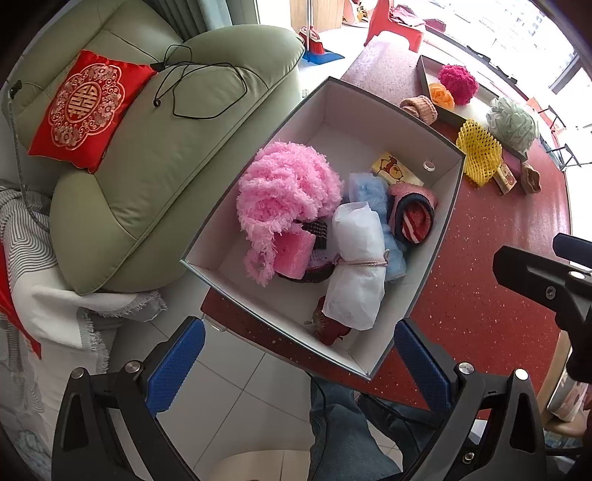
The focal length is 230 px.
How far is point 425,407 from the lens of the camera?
25.1cm

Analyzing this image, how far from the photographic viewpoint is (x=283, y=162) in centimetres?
18.2

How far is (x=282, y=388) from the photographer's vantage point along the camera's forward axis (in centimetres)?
78.4

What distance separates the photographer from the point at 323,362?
0.27 meters

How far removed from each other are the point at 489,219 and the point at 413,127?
0.751 feet

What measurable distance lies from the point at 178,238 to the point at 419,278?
23.79 inches

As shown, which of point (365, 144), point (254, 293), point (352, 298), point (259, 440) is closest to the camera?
point (352, 298)

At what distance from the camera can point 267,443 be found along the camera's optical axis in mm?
729

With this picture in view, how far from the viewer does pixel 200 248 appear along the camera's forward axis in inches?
8.41

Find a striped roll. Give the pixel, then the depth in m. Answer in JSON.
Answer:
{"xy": [413, 218], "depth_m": 0.228}

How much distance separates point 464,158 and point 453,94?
0.919ft

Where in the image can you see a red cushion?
(87, 107)

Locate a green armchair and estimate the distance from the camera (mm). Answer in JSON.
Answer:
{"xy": [155, 155], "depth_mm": 436}

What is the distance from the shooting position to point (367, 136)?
30.0cm

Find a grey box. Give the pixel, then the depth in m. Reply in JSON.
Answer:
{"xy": [450, 207], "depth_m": 0.205}

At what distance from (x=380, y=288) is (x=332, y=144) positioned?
229mm

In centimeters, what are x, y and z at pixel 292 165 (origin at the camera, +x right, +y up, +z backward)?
(-0.5, 7.5, -18.6)

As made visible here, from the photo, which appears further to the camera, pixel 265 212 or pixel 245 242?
pixel 245 242

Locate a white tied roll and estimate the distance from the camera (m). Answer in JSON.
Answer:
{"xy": [357, 266], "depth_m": 0.213}

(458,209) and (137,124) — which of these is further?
(137,124)

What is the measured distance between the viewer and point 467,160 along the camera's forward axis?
0.30 m

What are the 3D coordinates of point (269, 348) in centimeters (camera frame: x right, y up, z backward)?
(-3.7, -12.1, -27.1)
